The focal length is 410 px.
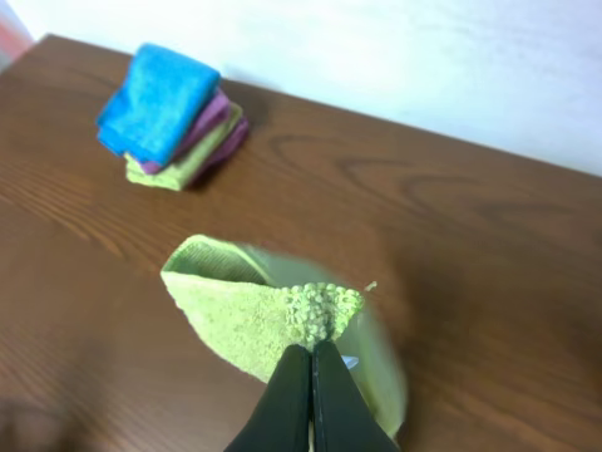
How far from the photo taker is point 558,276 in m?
0.450

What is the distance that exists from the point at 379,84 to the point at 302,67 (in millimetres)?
128

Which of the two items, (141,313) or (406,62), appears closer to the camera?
(141,313)

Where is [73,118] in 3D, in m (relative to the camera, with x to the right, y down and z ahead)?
(-0.392, -0.185, 0.700)

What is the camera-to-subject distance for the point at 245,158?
0.600 m

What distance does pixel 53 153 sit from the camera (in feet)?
2.157

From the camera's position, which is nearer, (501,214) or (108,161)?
(501,214)

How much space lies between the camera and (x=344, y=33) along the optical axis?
55.3cm

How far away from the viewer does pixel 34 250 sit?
0.559 meters

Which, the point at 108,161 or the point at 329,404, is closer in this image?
the point at 329,404

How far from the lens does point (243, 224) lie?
1.772ft

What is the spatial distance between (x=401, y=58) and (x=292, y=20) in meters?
0.167

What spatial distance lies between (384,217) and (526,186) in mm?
187

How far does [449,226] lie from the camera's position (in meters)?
0.500

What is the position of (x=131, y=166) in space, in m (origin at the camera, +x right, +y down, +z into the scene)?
(-0.235, -0.082, 0.563)

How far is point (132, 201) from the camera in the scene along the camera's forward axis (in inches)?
22.97

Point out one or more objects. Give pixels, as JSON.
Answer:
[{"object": "cloth", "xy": [265, 308]}]

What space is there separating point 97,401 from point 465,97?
1.891ft
